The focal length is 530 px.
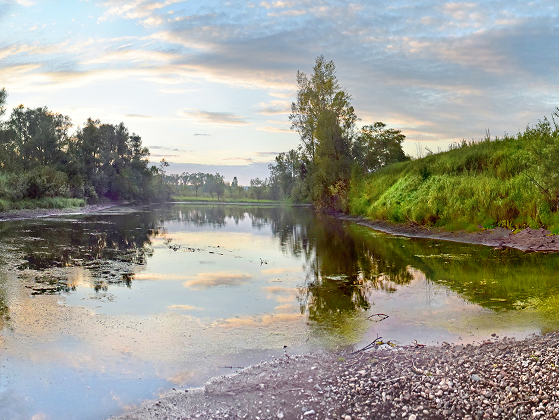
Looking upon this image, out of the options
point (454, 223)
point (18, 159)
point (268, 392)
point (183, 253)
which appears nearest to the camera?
point (268, 392)

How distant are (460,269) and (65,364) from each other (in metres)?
9.69

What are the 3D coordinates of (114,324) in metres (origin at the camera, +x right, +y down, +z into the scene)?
(-2.48, 1.70, 8.21)

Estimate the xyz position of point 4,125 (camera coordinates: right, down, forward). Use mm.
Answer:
(-28445, -8811, 54701)

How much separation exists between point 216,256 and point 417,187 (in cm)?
1434

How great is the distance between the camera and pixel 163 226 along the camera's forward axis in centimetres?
3242

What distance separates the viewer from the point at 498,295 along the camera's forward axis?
32.5 feet

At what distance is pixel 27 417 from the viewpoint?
16.2 feet

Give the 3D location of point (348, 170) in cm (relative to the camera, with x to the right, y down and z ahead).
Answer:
(537, -315, 4105)

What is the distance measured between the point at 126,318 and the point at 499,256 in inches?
422

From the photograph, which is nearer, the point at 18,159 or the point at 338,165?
the point at 338,165

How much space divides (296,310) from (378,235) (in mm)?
14959

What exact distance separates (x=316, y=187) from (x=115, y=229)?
20762 millimetres

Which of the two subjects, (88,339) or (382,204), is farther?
(382,204)

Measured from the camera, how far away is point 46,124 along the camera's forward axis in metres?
56.4

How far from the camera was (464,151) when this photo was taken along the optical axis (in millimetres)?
28877

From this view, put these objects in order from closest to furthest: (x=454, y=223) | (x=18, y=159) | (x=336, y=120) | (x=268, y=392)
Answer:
(x=268, y=392), (x=454, y=223), (x=336, y=120), (x=18, y=159)

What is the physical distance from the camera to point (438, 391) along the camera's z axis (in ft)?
16.3

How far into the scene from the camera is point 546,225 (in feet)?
58.4

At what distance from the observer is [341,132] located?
4062 cm

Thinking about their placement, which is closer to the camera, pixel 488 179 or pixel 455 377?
pixel 455 377

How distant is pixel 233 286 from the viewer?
38.7 feet

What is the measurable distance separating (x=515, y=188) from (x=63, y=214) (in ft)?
101
